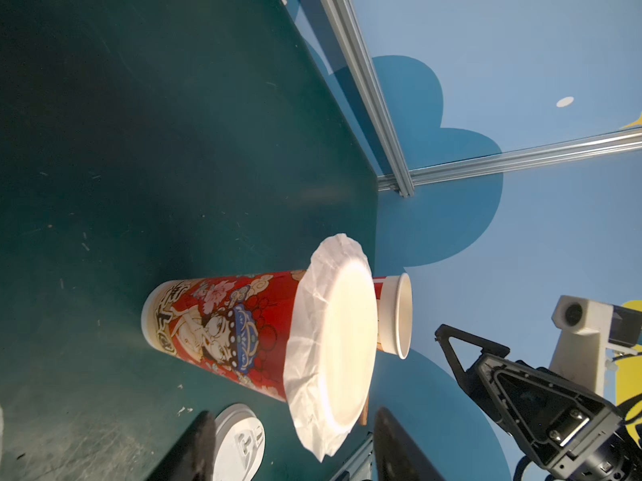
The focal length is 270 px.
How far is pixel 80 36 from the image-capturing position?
0.17m

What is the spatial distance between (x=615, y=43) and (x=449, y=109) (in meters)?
0.23

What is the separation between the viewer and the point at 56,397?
0.15 meters

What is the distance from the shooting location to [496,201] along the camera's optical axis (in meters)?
0.75

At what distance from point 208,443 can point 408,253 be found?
0.77 m

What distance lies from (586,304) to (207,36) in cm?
41.8

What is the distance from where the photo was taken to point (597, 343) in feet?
0.80

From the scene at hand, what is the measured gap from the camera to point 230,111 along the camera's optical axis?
29.8 centimetres

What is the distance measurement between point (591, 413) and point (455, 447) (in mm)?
578

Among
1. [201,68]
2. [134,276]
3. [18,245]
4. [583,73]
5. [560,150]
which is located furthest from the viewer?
[560,150]

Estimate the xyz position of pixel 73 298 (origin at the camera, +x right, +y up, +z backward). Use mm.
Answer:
(-164, -36, -160)

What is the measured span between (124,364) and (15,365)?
0.06m

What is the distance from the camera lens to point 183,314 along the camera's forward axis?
0.17 m

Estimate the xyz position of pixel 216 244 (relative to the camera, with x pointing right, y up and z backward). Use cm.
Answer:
(-11.0, -0.5, -27.1)

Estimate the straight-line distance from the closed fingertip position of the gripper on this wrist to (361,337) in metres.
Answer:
0.07

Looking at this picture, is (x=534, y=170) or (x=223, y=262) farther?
(x=534, y=170)

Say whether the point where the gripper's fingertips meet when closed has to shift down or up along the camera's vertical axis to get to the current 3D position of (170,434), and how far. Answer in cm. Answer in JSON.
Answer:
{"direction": "down", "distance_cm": 10.5}

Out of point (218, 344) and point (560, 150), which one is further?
point (560, 150)

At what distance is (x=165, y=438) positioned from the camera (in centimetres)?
21.2

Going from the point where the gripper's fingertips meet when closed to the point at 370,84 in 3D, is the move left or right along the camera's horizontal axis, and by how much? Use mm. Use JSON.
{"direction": "right", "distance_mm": 94}

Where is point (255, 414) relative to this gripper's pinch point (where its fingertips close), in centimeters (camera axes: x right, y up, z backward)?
(-7.5, -15.2, -23.3)

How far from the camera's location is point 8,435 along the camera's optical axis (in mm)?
128

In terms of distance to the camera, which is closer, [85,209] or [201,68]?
[85,209]

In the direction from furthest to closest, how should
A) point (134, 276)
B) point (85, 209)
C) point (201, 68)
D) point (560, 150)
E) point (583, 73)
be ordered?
1. point (560, 150)
2. point (583, 73)
3. point (201, 68)
4. point (134, 276)
5. point (85, 209)

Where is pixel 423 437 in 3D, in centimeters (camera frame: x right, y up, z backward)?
(25.7, -46.8, -68.1)

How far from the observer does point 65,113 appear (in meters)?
0.16

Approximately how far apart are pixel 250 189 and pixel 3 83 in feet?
0.68
